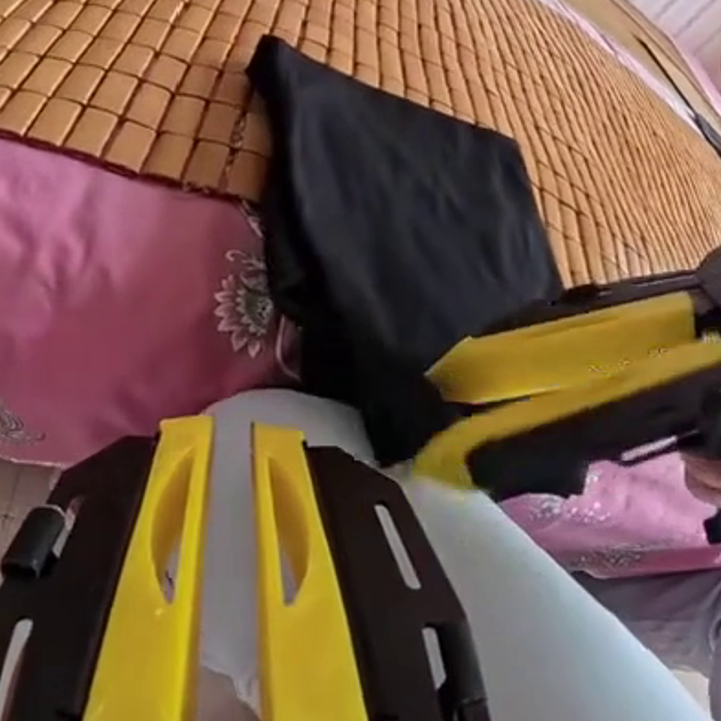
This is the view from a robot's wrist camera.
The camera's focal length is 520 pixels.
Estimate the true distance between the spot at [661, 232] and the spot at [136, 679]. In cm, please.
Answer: ~78cm.
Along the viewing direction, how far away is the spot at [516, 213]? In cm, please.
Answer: ~43cm.
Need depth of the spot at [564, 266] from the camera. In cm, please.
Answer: ~46cm.
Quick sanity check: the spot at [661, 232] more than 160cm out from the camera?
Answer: No.
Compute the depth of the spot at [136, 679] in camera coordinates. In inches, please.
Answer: ~2in.
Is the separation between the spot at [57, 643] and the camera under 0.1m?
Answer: Yes.
